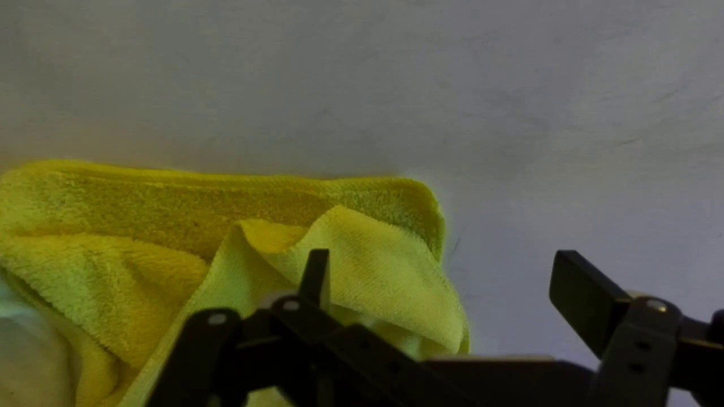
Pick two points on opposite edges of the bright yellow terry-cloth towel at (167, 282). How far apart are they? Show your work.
Real size ~ 23.1 cm
Edge pixels: (11, 284), (446, 279)
Size in the image = sqrt((446 - 11)**2 + (284 - 279)**2) = 435 px
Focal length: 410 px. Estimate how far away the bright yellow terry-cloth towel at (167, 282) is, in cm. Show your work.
Distance from the camera = focal length * real size / size in the image = 410 * 23.1 / 435 = 21.8 cm
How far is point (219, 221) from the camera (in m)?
0.217
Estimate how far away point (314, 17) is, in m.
0.182
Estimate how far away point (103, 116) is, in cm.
19.8
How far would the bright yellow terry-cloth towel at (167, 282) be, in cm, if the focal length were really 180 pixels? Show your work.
Distance from the camera = focal length * real size / size in the image = 180 * 23.1 / 435 = 9.6 cm
